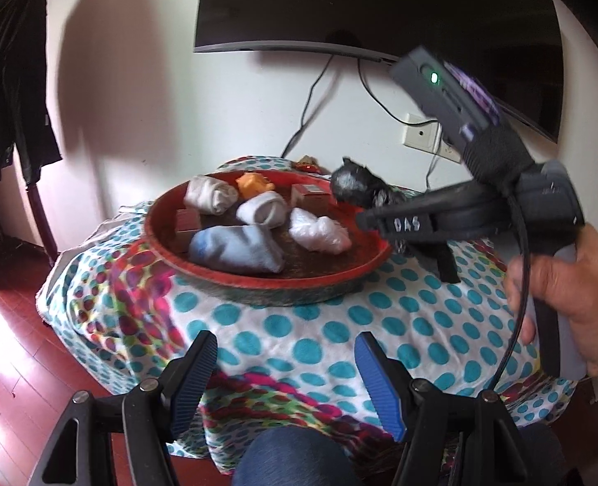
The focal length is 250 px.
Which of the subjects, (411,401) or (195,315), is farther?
(195,315)

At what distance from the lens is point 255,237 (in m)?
0.239

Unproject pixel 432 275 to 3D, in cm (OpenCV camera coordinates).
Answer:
(18.0, 3.9, 30.4)

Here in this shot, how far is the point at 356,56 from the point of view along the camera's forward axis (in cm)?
43.2

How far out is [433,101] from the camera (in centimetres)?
11.1

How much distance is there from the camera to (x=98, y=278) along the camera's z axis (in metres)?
0.367

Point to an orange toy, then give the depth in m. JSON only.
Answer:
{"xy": [252, 183], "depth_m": 0.381}

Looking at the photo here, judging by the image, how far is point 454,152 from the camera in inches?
21.71

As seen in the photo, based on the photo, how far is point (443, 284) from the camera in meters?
0.290

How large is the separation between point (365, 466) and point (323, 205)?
434 millimetres

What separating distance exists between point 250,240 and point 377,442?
28.7cm

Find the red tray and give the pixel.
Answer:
(248, 275)

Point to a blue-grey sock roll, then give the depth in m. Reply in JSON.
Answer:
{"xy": [235, 250], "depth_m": 0.240}

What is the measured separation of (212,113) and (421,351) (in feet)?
2.273

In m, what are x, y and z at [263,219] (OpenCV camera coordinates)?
(-0.045, -0.030, 0.324)

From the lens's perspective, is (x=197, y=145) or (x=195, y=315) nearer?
(x=195, y=315)

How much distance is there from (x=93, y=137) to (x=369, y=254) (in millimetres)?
983

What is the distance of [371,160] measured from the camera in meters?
0.615

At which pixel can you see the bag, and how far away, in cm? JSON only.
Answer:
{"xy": [351, 183], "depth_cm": 22.6}

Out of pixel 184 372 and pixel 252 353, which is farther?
pixel 252 353

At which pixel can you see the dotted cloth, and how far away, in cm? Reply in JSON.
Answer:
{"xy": [313, 331], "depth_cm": 20.9}

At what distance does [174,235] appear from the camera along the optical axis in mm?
308
